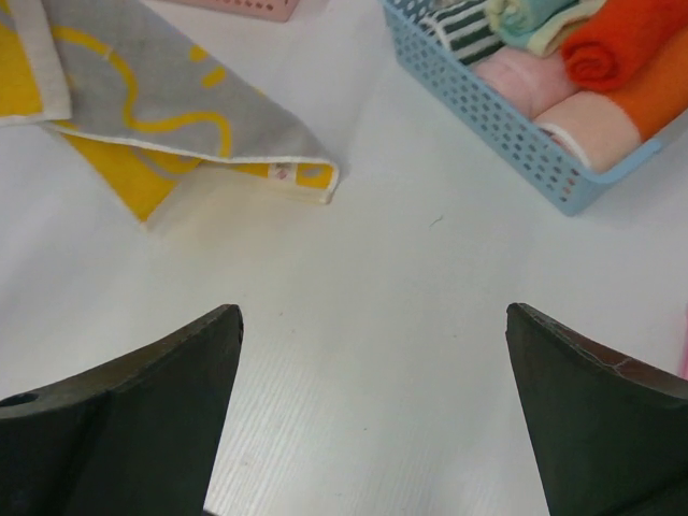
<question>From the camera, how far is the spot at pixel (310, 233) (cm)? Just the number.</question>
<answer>46.1</answer>
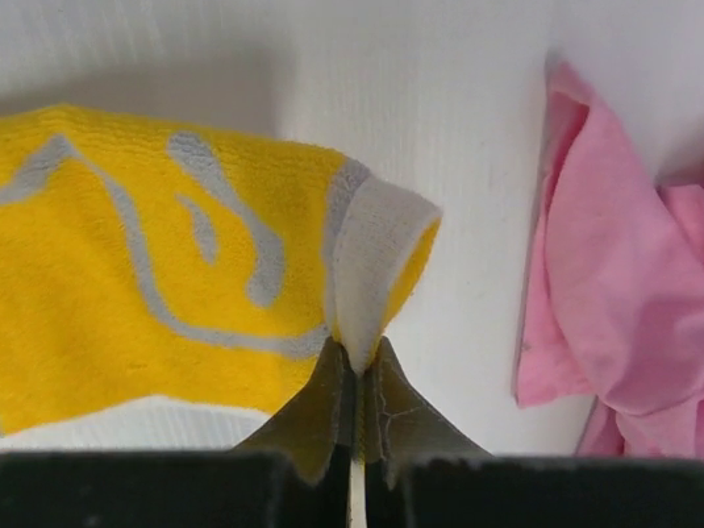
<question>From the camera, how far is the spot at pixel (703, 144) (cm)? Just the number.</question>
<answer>27.3</answer>
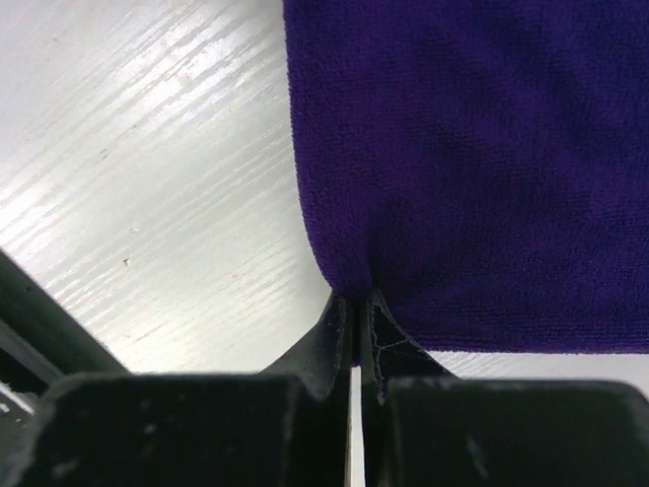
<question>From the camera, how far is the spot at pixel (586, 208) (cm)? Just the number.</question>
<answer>12.7</answer>
